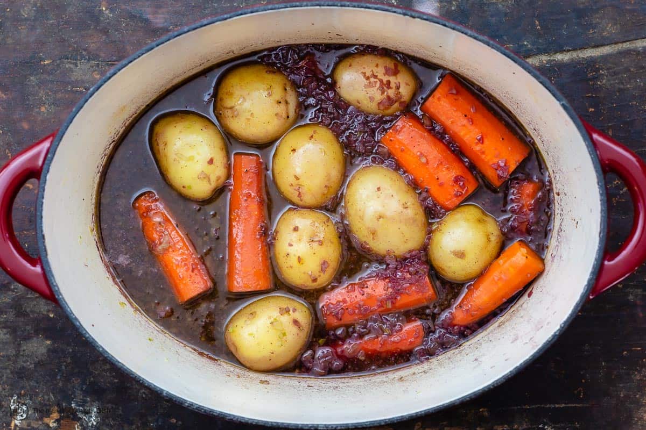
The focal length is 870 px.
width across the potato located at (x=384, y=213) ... 4.6cm
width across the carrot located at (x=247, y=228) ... 2.4cm
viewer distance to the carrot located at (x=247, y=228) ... 55.2cm
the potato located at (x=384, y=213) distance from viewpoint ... 53.6cm
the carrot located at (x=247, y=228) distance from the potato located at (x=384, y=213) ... 8.7cm
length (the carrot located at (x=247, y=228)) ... 8.7cm
